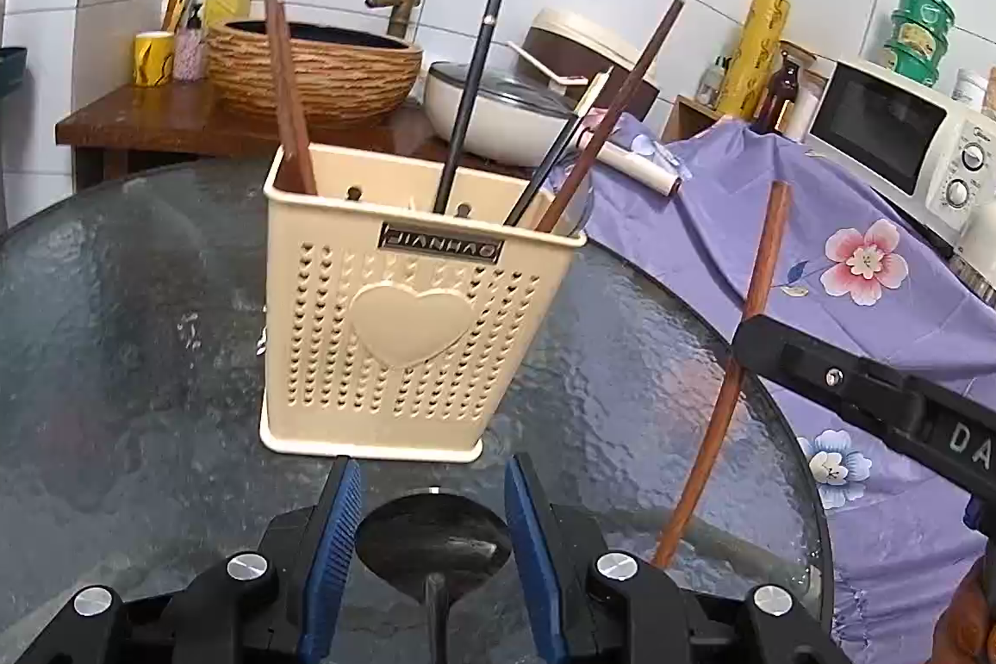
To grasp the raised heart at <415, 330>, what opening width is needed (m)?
Around 0.055m.

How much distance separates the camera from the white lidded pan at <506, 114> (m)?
Around 0.757m.

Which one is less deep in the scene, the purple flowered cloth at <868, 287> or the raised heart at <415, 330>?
The raised heart.

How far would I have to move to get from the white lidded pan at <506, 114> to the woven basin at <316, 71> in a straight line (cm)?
Around 29.3cm.

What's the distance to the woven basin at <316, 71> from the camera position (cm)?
Around 69.9cm.

